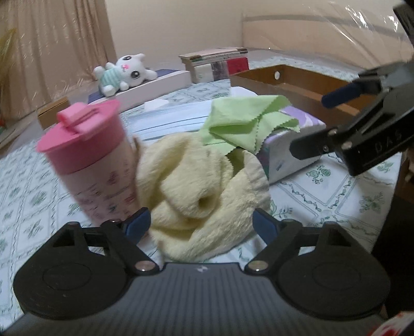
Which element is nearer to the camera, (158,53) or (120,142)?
(120,142)

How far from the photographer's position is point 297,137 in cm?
19.9

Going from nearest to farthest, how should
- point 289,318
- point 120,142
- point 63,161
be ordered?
1. point 289,318
2. point 63,161
3. point 120,142

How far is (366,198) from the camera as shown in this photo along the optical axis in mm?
172

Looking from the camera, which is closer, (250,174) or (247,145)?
(250,174)

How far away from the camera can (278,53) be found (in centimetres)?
125.4

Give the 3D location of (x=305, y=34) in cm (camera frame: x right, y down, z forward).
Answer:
(79.0, -98.9, 107.3)

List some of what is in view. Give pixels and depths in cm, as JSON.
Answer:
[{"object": "limp yellow towel", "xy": [204, 196], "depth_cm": 16.0}]

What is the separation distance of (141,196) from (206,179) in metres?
0.07

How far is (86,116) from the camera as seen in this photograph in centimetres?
12.2

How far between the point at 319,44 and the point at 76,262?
1.61 m

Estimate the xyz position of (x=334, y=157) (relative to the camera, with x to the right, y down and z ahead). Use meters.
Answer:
(0.200, -0.010, 0.244)

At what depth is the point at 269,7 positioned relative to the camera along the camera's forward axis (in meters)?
1.20

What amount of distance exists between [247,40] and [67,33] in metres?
1.88

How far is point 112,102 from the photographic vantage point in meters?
0.17

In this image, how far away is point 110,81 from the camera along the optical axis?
0.51m

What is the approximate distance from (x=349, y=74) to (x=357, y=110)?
1.977 feet

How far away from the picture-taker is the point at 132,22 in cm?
107.6
